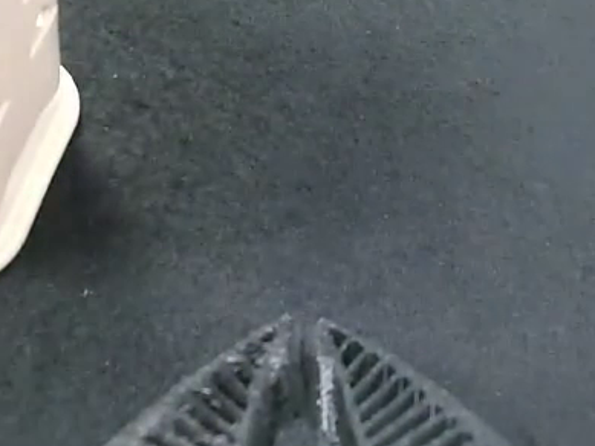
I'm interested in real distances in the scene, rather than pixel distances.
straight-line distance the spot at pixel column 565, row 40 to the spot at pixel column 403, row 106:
3.2 in
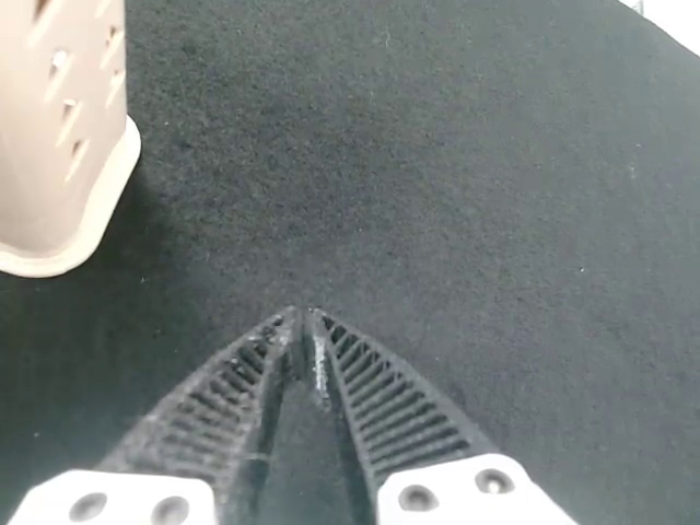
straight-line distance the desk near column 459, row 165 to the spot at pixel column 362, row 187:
2.5 in
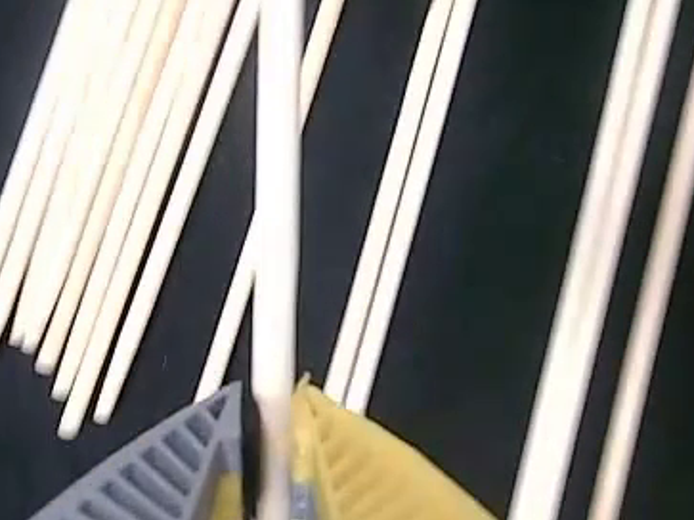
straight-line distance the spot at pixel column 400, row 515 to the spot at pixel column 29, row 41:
7.0 in
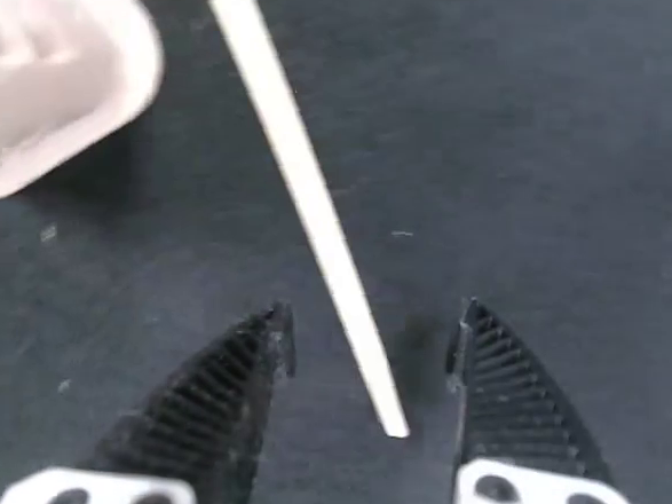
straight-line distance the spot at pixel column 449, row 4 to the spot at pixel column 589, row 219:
3.3 in
